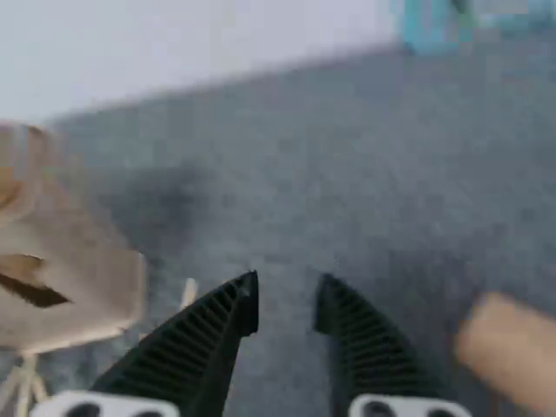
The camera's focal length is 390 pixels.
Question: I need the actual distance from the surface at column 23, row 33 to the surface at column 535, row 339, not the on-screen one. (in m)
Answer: ~0.533 m.

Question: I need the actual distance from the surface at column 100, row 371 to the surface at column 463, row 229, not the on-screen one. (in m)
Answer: ~0.296 m.

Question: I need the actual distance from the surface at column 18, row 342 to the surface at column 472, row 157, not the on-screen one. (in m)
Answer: ~0.399 m.

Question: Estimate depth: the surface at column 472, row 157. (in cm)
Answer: ~34.0 cm.

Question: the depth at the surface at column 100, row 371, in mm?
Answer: ~296 mm.

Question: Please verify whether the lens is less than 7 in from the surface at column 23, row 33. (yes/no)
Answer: No.

